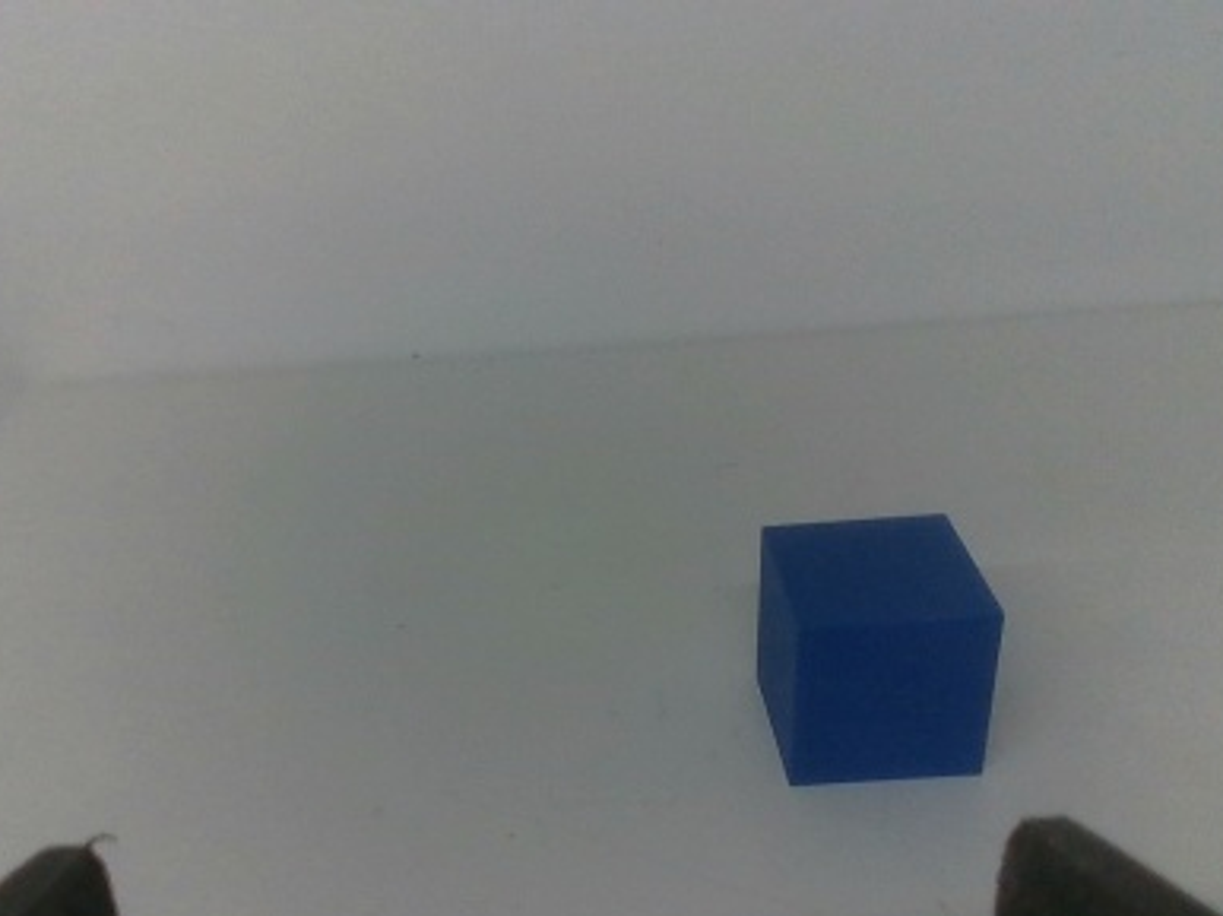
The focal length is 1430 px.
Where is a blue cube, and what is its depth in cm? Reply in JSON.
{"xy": [879, 616], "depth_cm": 34.9}
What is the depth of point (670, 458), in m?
0.529
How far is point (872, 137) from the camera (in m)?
0.577
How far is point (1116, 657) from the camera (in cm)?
41.1
